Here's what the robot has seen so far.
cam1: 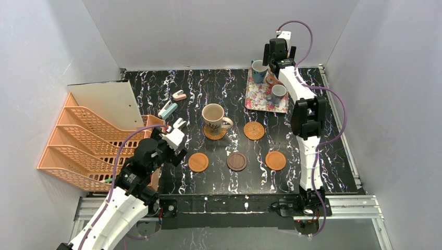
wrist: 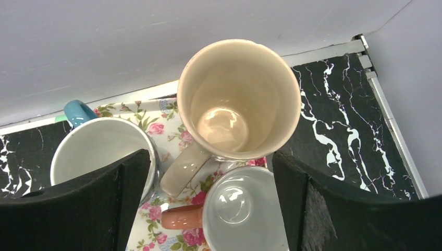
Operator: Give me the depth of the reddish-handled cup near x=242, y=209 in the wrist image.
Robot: The camera is 25.2 centimetres from the reddish-handled cup near x=242, y=209 in the wrist image.
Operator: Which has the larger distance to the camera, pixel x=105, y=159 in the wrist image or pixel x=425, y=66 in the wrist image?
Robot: The more distant is pixel x=425, y=66 in the wrist image.
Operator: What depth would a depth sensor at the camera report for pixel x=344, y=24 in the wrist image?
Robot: Close to 31.9 centimetres.
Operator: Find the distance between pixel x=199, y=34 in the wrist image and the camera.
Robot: Roughly 24.8 centimetres.
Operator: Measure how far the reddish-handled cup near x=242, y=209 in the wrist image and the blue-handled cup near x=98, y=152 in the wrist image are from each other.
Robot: Straight line: 16.0 centimetres.
